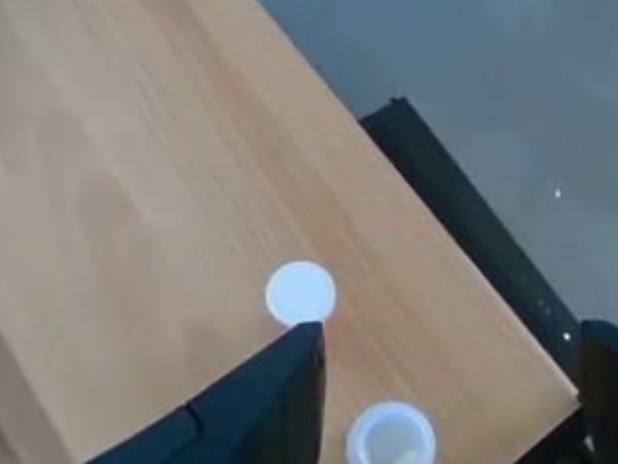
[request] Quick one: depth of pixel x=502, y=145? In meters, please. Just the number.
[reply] 1.459
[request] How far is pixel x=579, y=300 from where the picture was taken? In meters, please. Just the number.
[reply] 1.319
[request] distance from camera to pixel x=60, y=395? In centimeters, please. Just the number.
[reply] 30.2
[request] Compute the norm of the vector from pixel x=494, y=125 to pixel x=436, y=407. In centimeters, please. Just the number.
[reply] 129.2
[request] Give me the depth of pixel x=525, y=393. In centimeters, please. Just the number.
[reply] 29.2
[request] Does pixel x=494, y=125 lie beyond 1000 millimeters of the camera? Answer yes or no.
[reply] yes
